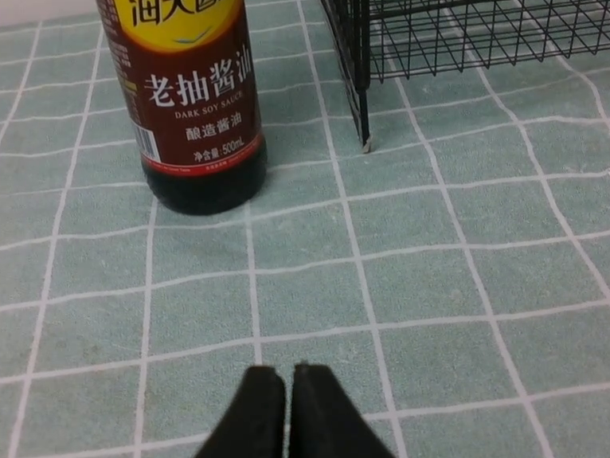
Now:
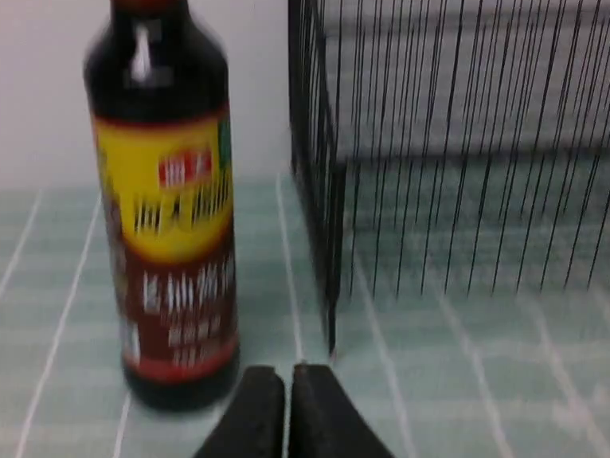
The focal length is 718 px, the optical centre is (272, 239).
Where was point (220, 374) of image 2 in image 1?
[247, 168]
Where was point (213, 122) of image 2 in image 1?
out of view
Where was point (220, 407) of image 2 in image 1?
[251, 203]
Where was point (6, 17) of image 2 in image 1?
out of view
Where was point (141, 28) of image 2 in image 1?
out of view
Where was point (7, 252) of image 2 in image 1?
[15, 75]
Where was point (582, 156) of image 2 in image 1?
out of view
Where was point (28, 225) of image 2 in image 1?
[33, 46]
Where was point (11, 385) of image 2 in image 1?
[34, 200]
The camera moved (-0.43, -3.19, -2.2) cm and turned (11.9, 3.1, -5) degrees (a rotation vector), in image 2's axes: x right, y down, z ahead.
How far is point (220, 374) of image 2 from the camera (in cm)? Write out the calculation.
Same point in image 1: (247, 168)
Lens distortion: small
Corrected for the turn = (247, 168) rotated by (-11.9, -3.1, 5) degrees = (208, 314)
Disparity in y = 314 - 374 = -60 px
Pixels from centre = 314 - 239 = 75 px
Depth = (focal length * move down - pixels from centre * move ahead) / disparity = (718 * (-3.19) - 75 * (-2.2)) / (-60) = (-2290.42 - (-165)) / (-60) = -2125.42 / (-60) = 35.4 cm
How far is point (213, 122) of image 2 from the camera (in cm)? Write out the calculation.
Same point in image 1: out of view, so can't triangulate
Depth by eye: about 27.2 cm
